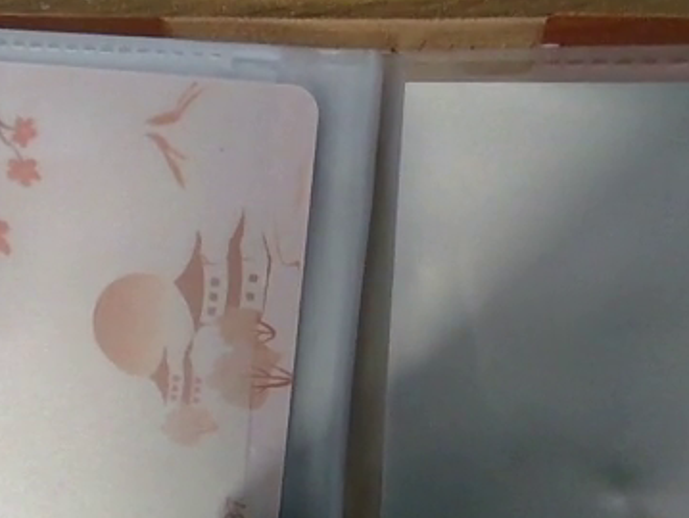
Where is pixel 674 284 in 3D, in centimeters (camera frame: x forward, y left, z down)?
(7.7, -3.2, 0.3)

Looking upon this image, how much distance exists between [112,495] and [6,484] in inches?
0.58

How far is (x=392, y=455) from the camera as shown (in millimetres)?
85

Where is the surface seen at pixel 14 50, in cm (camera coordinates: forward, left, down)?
(8.4, 3.8, -2.4)

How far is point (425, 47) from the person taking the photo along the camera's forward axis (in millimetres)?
87

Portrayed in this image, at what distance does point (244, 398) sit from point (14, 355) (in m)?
0.03

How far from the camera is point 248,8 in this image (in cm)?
9.2

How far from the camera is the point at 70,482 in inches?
3.60

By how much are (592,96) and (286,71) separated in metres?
0.03

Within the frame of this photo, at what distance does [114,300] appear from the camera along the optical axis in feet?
0.29

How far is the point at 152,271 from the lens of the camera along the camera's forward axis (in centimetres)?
8.7

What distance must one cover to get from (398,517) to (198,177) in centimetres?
4.5

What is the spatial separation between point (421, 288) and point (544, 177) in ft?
0.06

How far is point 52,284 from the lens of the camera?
88mm

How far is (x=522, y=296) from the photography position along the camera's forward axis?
80mm

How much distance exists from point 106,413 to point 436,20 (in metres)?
0.06

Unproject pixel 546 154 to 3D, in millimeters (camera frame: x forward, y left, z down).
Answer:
(78, -20, -10)

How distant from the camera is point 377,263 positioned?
0.08 m
